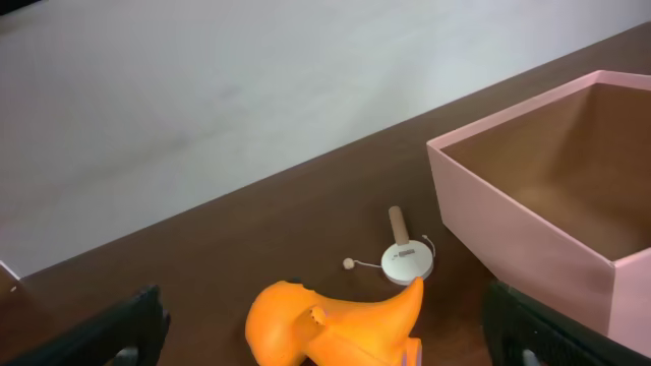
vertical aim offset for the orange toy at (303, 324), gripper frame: Down: 12 cm
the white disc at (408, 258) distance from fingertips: 25 cm
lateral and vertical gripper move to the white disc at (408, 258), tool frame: Right: 8 cm, then down: 14 cm
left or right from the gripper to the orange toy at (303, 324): Left
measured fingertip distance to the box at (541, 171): 35 cm
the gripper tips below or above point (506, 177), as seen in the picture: Below
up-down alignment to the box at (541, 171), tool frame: Down: 7 cm
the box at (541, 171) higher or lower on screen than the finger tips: Higher
